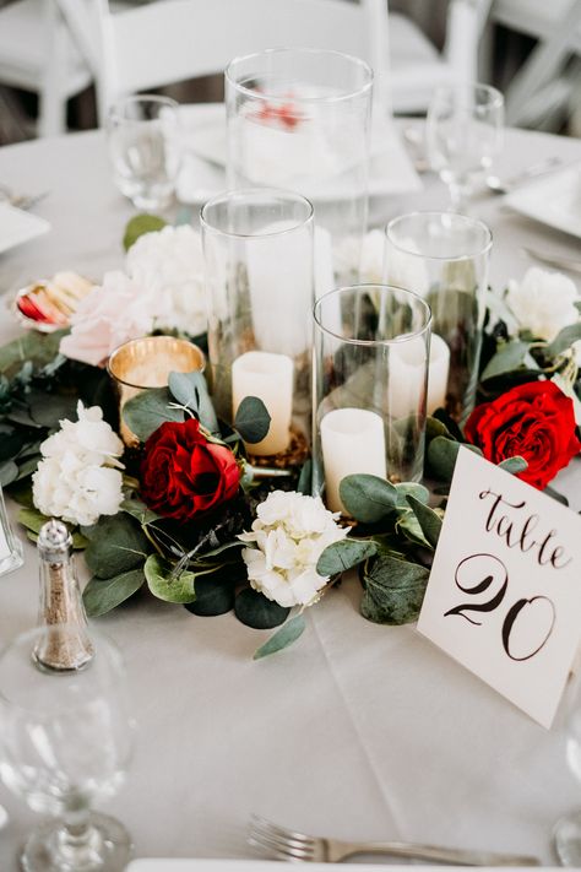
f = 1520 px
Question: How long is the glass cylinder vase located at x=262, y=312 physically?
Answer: 20.3 centimeters

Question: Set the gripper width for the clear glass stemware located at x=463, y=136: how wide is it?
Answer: 7.4 centimeters

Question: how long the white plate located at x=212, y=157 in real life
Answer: 23.5 centimeters

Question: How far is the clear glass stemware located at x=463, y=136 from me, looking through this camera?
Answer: 146.6 centimeters

